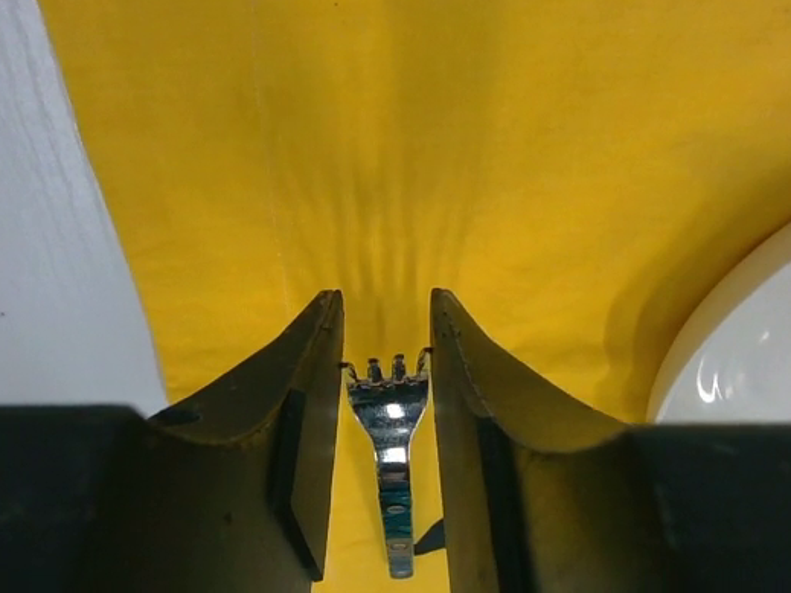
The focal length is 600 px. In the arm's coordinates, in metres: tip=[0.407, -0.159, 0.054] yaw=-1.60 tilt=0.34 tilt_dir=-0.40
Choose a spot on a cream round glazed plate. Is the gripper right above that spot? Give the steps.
Cream round glazed plate: pixel (767, 349)
Where the gripper would land: (372, 236)
Offset right in the picture ~ 0.145 m
Offset up in the picture ~ -0.062 m
Picture right, in the arm's axes = (cos(yaw), sin(yaw)) = (cos(-1.60), sin(-1.60)) = (-0.029, -1.000)
Picture up, in the arm's axes = (-sin(yaw), cos(yaw)) = (1.000, -0.029)
Move = offset right * picture right + offset up * picture up = 0.145 * (-0.029, -1.000) + (-0.062) * (1.000, -0.029) = (-0.066, -0.143) m
New position = tip + move = (0.407, -0.159) + (-0.066, -0.143) = (0.341, -0.302) m
Length of the move = sqrt((-0.066)**2 + (-0.143)**2) = 0.157 m
Lined up (within 0.02 m)? 0.157 >= 0.02, so no
